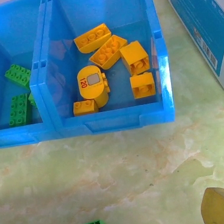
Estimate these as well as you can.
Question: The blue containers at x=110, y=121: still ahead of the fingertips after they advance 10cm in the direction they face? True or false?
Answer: true

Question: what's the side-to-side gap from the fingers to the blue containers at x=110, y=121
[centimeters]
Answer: Roughly 3.4cm right.

